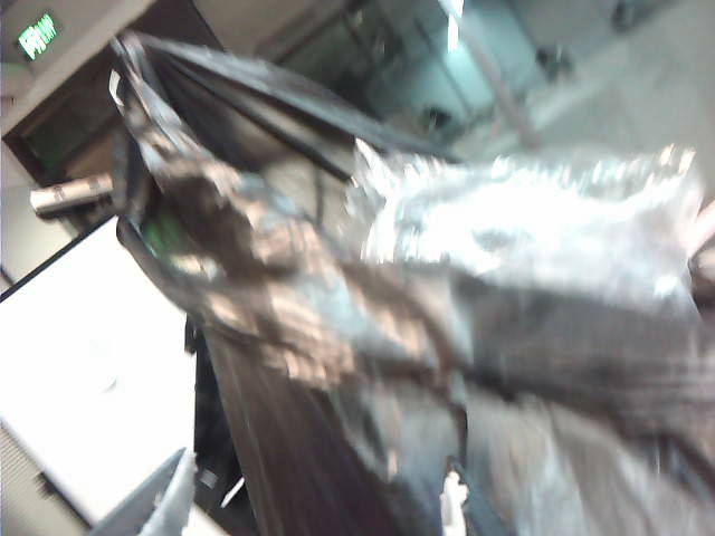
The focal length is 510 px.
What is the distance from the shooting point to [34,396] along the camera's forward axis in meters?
1.18

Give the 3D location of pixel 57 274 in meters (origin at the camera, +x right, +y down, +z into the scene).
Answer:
(-0.688, 0.017, 1.147)

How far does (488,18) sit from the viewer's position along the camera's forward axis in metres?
2.70

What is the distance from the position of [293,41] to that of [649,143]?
2.10 m

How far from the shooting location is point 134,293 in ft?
3.71

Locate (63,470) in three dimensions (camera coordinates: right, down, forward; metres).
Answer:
(-0.701, 0.476, 1.187)

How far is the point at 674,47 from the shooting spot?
2.49 m

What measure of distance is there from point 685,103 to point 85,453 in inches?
114.29

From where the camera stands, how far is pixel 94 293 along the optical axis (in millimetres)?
1145

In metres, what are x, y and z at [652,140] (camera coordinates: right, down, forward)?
(1.470, -0.643, 2.599)

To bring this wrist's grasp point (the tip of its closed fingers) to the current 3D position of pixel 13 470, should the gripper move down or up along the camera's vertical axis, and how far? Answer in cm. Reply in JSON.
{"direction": "down", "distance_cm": 47.8}

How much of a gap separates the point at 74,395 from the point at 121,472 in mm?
208

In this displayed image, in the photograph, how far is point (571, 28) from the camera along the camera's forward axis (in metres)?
2.60

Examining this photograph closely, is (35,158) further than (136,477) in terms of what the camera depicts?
Yes

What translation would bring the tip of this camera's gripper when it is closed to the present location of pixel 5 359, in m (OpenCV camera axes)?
(-0.818, 0.176, 1.077)

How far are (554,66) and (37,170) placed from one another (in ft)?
9.51

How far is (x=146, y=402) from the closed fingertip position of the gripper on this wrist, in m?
1.20

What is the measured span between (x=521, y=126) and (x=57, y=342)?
2.47m

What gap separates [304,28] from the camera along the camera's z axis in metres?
3.08

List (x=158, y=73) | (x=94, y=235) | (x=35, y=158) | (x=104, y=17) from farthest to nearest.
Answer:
(x=35, y=158), (x=104, y=17), (x=94, y=235), (x=158, y=73)

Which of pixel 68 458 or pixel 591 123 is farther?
pixel 591 123

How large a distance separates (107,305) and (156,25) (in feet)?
6.46

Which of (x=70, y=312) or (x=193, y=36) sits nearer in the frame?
(x=70, y=312)

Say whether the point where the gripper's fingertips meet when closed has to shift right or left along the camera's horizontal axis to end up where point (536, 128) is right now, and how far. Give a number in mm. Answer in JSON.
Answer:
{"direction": "right", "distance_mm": 953}

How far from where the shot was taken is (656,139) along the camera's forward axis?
2.59m

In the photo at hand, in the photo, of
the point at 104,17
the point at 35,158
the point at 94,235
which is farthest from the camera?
the point at 35,158

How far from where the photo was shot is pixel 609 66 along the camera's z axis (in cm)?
257.6
